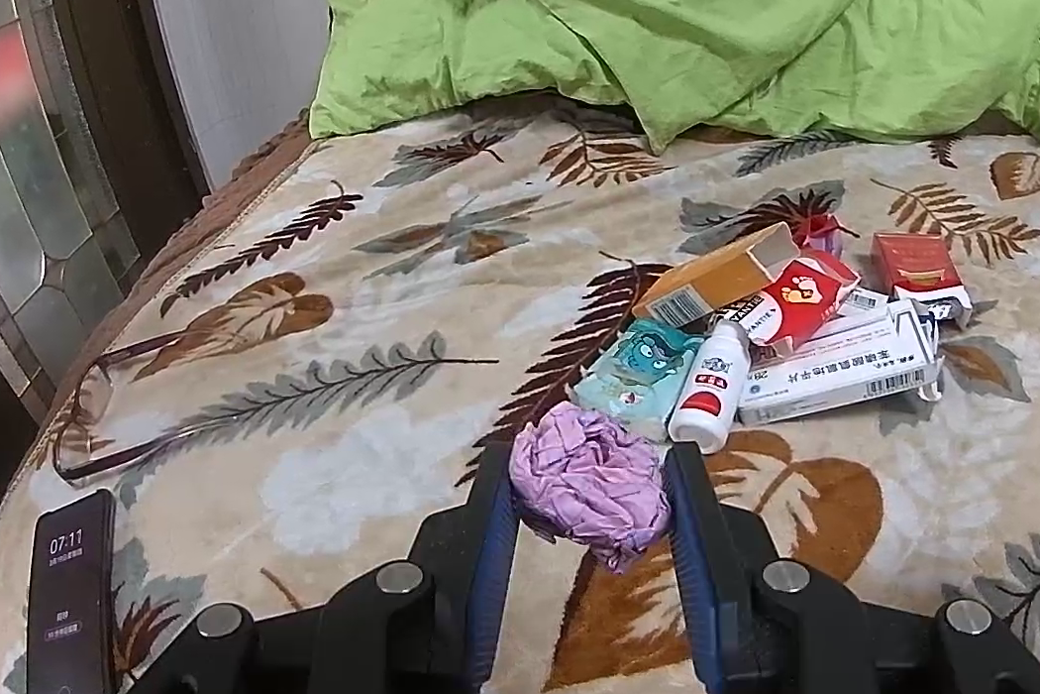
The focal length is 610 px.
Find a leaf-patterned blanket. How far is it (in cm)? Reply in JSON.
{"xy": [311, 387], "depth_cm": 35.6}
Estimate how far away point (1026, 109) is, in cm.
63.7
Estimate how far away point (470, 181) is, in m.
0.58
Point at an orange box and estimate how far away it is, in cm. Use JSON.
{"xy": [735, 271], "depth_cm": 31.6}
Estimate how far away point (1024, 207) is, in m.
0.48
